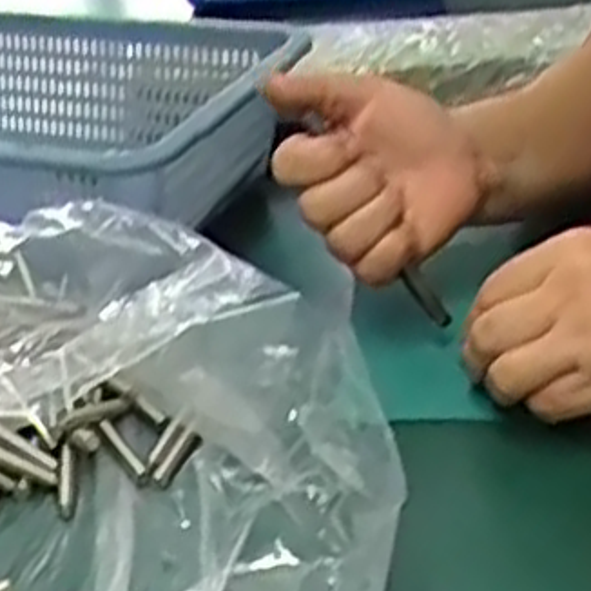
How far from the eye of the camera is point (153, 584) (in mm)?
483

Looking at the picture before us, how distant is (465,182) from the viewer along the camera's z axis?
65.4 centimetres

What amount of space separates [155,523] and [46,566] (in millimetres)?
50

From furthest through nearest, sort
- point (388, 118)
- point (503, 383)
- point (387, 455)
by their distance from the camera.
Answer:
point (388, 118)
point (503, 383)
point (387, 455)

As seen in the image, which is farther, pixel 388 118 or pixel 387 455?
pixel 388 118

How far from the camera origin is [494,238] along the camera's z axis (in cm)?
76.7

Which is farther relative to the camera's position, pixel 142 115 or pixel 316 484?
pixel 142 115

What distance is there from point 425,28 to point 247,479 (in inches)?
21.44

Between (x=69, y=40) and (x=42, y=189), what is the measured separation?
273mm

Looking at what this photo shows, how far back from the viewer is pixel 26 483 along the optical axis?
53.7cm

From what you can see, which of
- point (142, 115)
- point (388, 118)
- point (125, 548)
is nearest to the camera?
point (125, 548)

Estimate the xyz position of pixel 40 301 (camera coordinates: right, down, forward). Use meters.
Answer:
(-0.140, 0.003, 0.660)

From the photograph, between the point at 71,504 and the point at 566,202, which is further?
the point at 566,202

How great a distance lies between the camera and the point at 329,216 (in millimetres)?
603

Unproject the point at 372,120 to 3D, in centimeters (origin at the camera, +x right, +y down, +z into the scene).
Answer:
(3.9, -9.1, 64.4)

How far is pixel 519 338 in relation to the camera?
1.784 feet

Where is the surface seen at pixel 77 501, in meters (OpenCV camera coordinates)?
(-0.097, 0.091, 0.531)

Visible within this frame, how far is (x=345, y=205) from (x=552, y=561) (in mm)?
206

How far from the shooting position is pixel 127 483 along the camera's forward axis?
0.540m

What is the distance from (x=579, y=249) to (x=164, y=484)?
208 mm

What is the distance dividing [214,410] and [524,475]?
14.2cm

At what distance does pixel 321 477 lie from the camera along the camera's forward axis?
0.503 metres

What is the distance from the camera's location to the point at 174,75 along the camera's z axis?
90.4 centimetres
